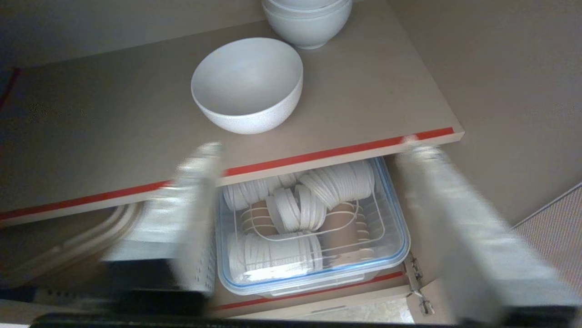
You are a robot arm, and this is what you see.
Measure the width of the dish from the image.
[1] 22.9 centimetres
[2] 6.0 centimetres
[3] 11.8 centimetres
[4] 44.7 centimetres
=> 3
